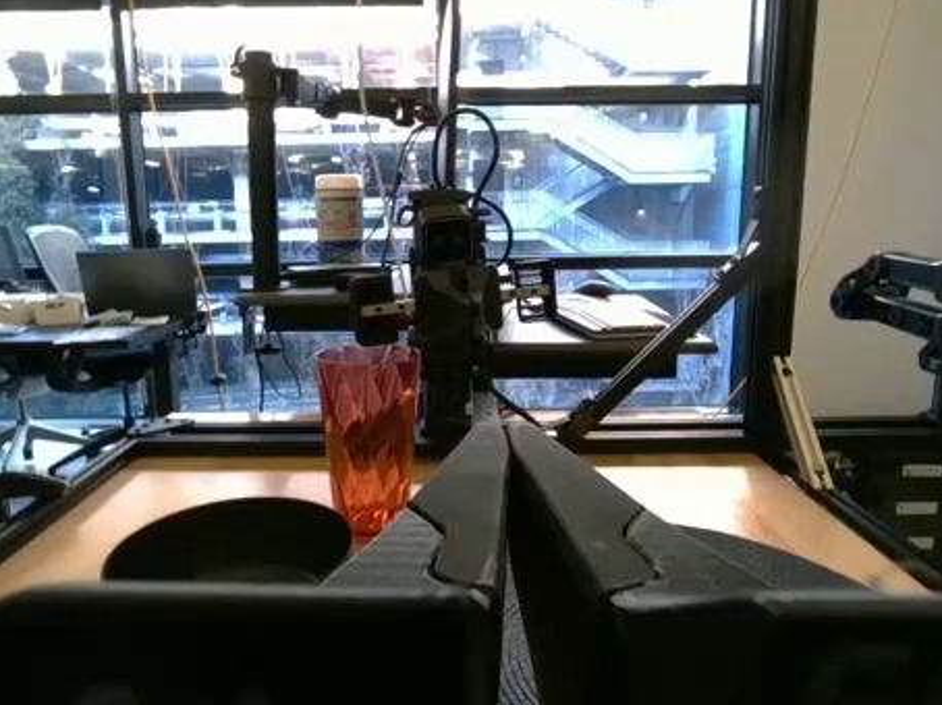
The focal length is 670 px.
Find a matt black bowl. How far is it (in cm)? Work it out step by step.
Position in the image: (252, 540)
Edge pixels: (125, 540), (351, 540)
Size in the image = 351 - 125 = 226 px
Physical size: about 15.4 cm
Distance from the camera = focal length * physical size / size in the image = 670 * 15.4 / 226 = 45.7 cm
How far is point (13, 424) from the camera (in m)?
3.10
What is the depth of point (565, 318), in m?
1.17
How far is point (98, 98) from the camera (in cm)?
313.6
